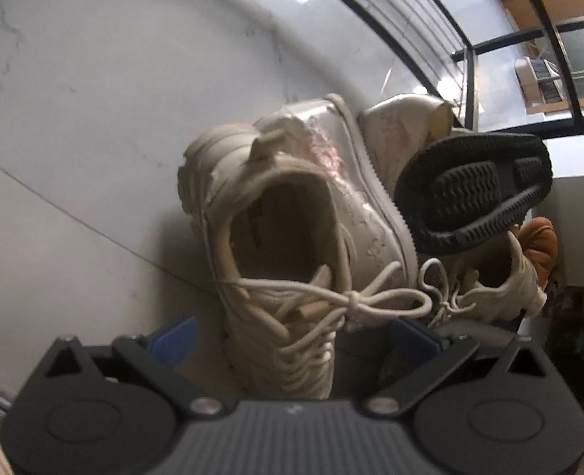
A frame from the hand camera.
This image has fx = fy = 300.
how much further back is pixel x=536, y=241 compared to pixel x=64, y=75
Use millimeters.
242
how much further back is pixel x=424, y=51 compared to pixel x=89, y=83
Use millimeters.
256
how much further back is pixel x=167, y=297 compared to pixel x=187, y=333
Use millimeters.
106
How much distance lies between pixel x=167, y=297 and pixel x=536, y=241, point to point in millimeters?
580
